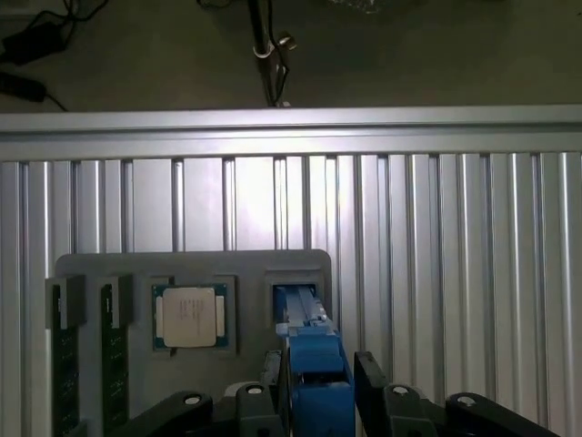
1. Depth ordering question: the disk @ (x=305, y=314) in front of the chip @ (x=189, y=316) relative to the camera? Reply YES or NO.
YES
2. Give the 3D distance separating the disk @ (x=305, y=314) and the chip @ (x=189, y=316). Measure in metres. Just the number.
0.136
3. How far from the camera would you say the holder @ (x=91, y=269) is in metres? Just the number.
0.260
